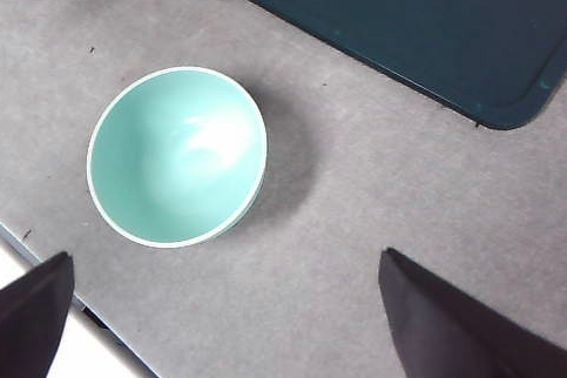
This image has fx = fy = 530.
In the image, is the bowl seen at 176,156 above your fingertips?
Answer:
Yes.
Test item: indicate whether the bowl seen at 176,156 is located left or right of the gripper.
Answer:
I'm going with left.
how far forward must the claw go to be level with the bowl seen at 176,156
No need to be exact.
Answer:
Around 254 mm forward.
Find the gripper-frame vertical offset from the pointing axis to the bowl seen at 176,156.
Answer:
Shift 80 mm down.
